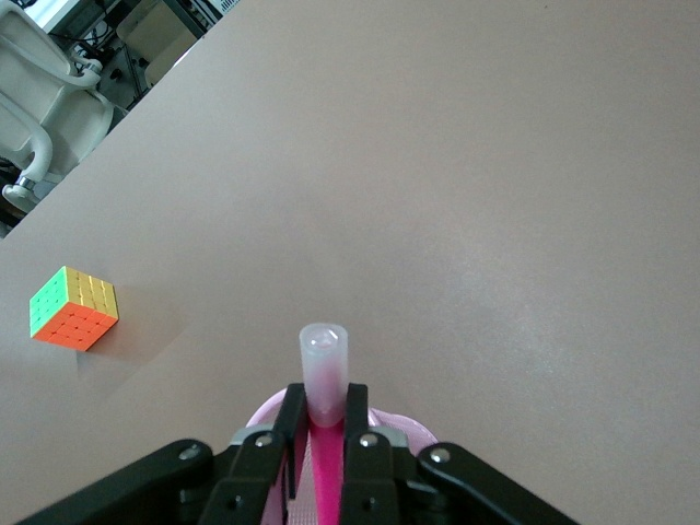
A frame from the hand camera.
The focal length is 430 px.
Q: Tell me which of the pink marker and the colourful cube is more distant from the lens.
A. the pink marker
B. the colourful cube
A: B. the colourful cube
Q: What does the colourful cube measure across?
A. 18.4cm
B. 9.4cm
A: B. 9.4cm
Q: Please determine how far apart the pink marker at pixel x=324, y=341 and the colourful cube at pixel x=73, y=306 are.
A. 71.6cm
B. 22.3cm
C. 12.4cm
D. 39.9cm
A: D. 39.9cm
